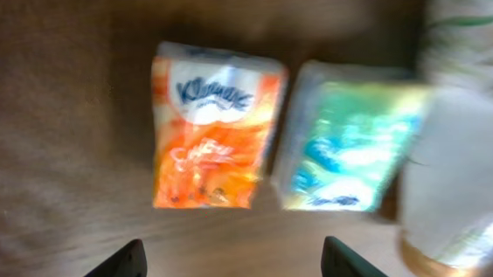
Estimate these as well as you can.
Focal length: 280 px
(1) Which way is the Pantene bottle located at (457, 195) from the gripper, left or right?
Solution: right
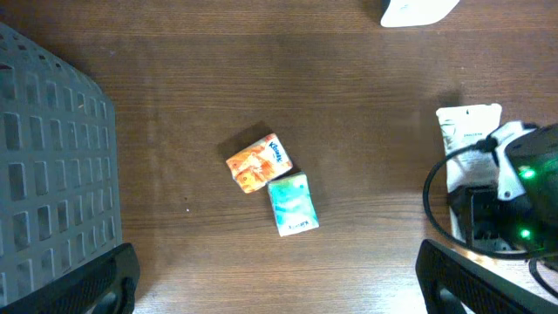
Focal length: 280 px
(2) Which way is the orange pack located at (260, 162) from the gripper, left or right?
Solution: left
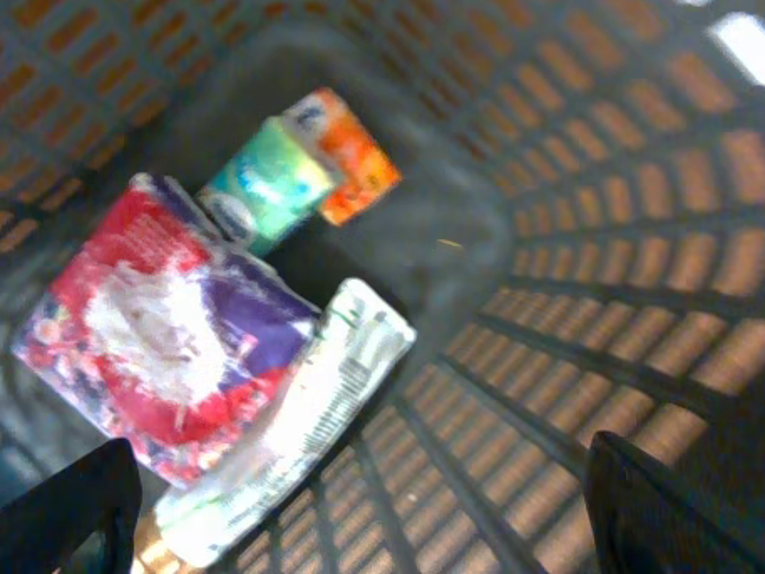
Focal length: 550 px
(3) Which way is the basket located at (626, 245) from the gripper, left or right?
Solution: right
